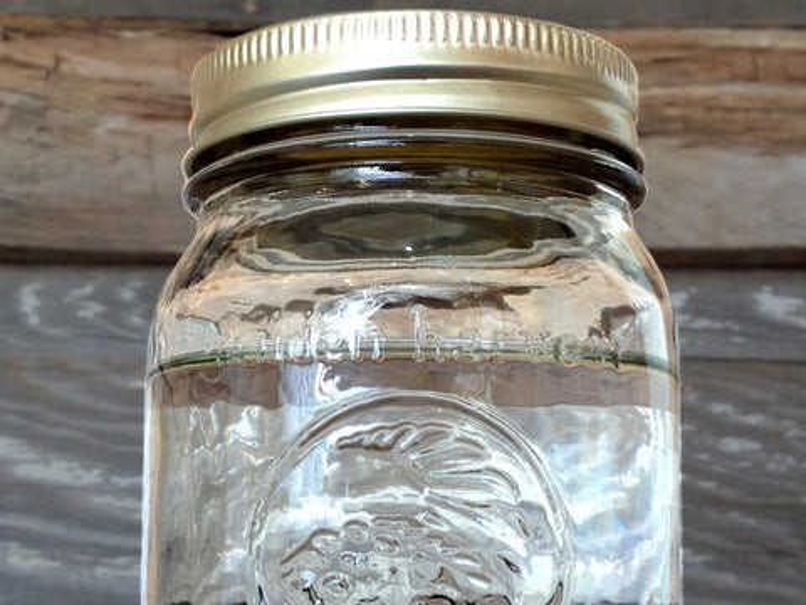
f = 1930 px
Operator: Estimate the camera's range to the gold metal lid. Write numbers in words.
Robot: Thirty-one centimetres
Operator: how far the jar neck at 415,160 from the surface at 212,276
Write numbers in words.
Robot: Four centimetres
Operator: how far away is the jar neck from the camera in this shot
Write numbers in words.
Robot: Thirty-two centimetres
Operator: I'm wondering how far the gold metal lid at 415,74 is from the surface at 230,516. Write numbers in words.
Robot: Eight centimetres
Operator: Checking: how far is the surface at 534,360 from my camera right now? Write numbers in words.
Robot: Thirty-three centimetres
